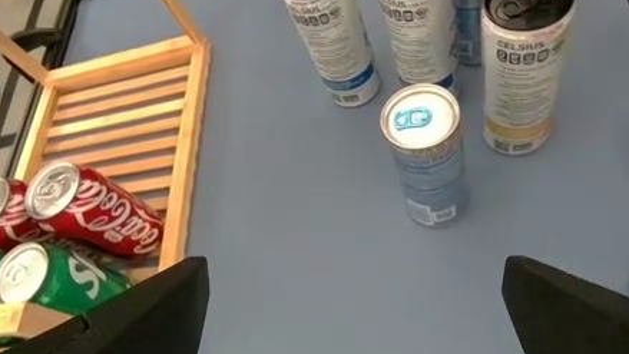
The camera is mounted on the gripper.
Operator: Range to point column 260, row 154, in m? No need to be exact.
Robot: 0.50 m, roughly.
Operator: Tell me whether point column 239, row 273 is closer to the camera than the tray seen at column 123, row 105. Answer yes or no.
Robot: Yes
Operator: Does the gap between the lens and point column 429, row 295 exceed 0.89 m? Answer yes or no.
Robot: No
